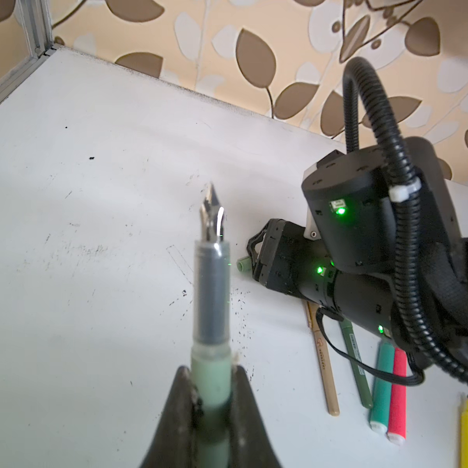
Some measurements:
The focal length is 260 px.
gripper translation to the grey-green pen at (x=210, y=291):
left 0.000 m, then up 0.042 m, then back 0.005 m
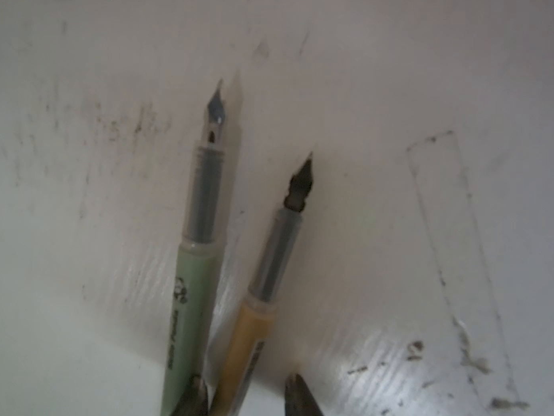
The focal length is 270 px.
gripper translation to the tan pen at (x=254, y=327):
right 0.002 m, then up 0.025 m, then forward 0.003 m
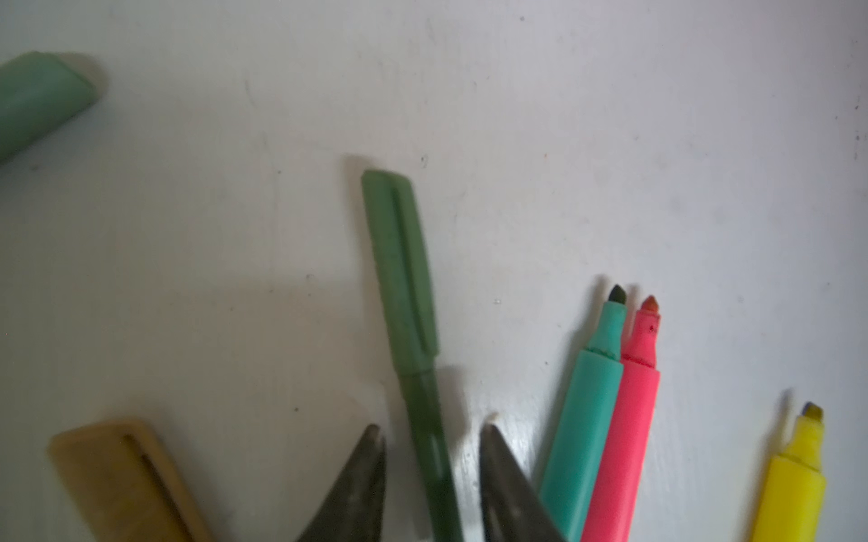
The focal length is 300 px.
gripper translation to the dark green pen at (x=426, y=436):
left 0.002 m, then up 0.001 m, then forward 0.001 m
